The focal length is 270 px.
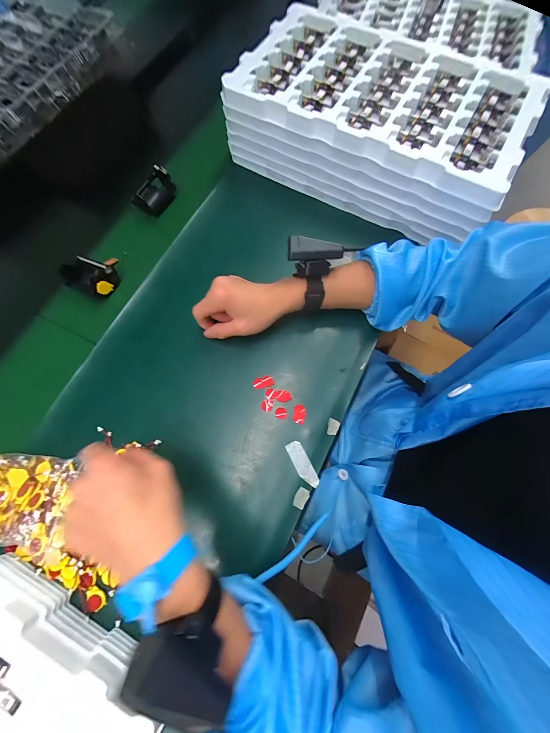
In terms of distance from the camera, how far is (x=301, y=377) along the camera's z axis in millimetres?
382

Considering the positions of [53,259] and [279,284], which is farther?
[53,259]

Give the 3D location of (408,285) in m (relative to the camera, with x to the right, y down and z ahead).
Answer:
(0.178, -0.107, 0.350)

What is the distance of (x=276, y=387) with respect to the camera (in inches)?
14.82

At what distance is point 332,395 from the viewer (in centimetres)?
37.2

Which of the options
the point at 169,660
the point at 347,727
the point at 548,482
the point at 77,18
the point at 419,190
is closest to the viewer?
the point at 169,660

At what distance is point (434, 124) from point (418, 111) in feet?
0.126

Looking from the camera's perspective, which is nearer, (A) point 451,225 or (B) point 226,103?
(A) point 451,225

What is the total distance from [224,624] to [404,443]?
268mm

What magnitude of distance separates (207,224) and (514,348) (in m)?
0.475

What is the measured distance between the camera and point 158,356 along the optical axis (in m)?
0.391

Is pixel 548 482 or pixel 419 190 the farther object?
pixel 419 190

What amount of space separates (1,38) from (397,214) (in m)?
0.886

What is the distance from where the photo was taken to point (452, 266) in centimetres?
31.8

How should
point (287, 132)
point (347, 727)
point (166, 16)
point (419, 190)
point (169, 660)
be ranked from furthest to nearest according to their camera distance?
point (166, 16) > point (287, 132) > point (419, 190) > point (347, 727) > point (169, 660)

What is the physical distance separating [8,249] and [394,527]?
2.845 feet

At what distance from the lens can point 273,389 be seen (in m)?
0.375

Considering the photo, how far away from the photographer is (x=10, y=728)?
0.250 m

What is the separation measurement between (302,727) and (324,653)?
0.054 m

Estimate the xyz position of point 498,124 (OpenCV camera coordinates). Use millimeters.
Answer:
(306, -331, 361)

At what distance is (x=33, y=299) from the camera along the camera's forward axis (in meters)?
0.656

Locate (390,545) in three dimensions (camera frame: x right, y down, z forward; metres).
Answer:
(0.107, 0.166, 0.243)

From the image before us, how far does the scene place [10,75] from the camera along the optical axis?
54.2cm
